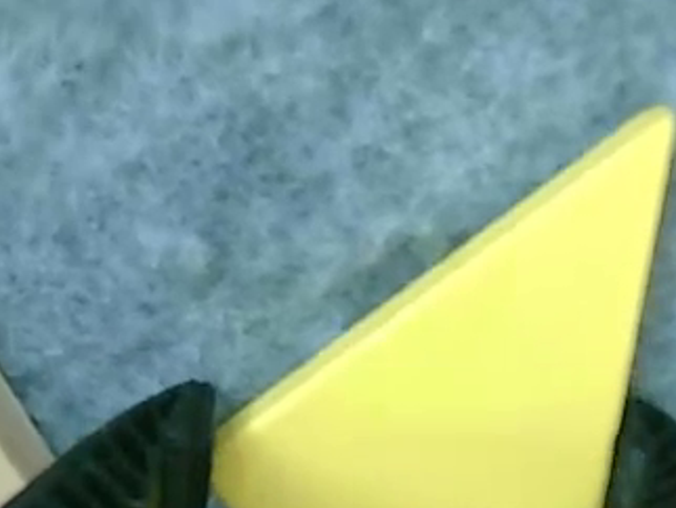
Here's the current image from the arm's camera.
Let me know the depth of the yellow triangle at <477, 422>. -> Around 4 inches.
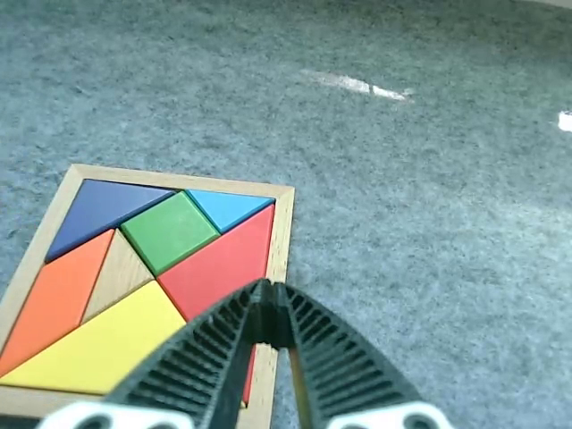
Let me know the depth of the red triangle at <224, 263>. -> Around 7 inches.
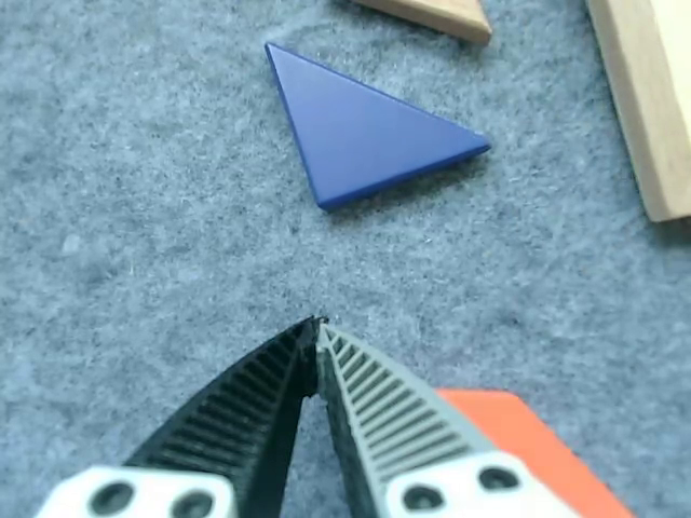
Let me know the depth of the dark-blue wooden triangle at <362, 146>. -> Around 5 inches.
